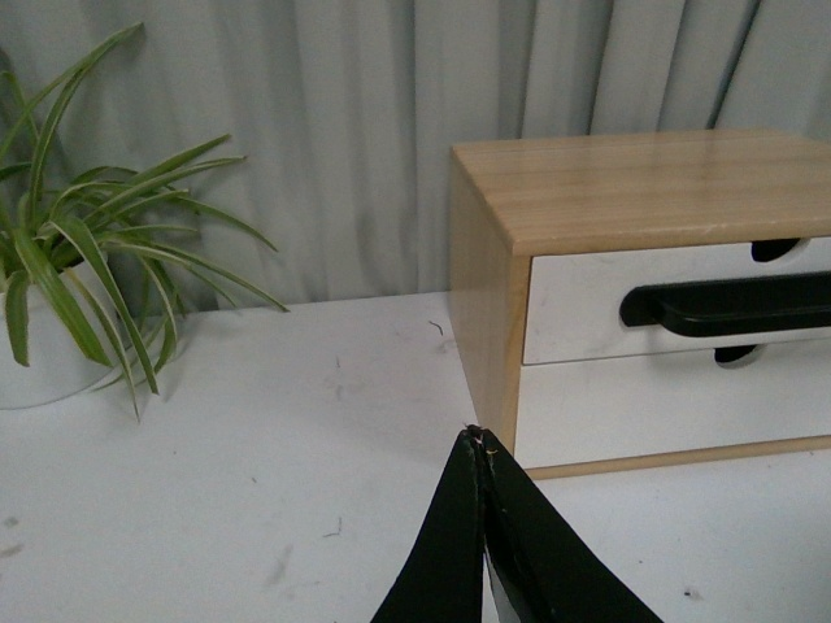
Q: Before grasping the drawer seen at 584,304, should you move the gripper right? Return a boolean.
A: true
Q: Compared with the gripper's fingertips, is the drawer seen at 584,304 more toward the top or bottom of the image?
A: The drawer seen at 584,304 is closer to the top edge than the gripper's fingertips.
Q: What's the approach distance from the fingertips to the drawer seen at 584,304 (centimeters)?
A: In the pointing direction, the distance still to close between the jaws and the drawer seen at 584,304 is 21.0 cm.
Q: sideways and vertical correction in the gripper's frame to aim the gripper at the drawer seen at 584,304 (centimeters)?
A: To center the drawer seen at 584,304 on the tool axis, the gripper moves 9.9 cm to the right and 8.6 cm down.
